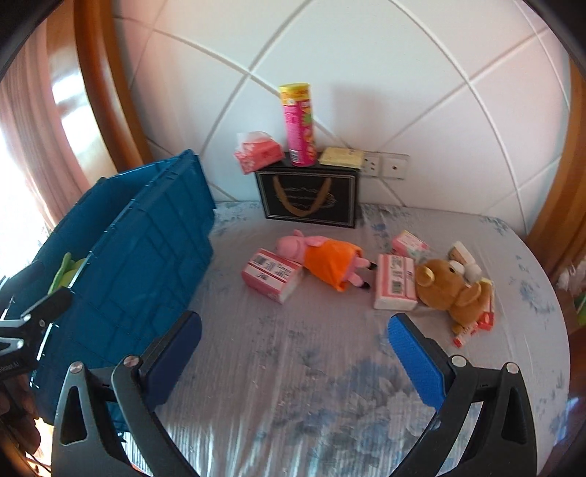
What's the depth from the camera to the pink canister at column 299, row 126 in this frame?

46.1 centimeters

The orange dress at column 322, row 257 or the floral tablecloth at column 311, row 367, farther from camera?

the orange dress

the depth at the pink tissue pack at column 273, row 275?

48.6 centimeters

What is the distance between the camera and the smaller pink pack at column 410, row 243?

50.0 centimeters

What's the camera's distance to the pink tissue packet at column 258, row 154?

53.4 centimeters

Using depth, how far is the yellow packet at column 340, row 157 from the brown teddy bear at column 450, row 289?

40.3 centimeters

